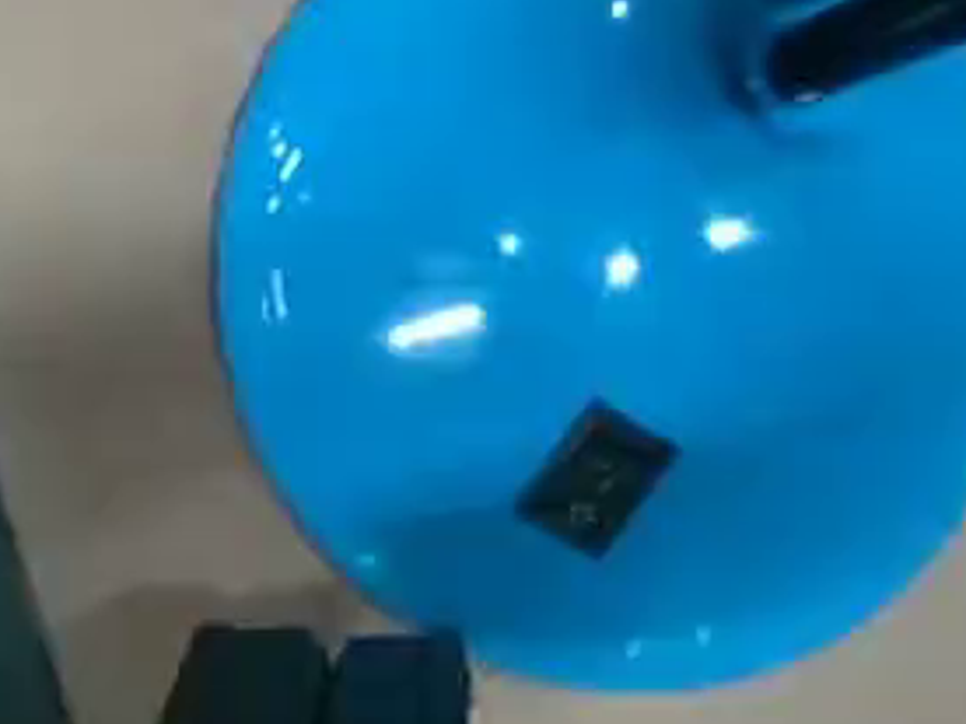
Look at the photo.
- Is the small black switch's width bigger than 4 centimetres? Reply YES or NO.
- NO
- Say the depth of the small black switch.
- 19.0 centimetres
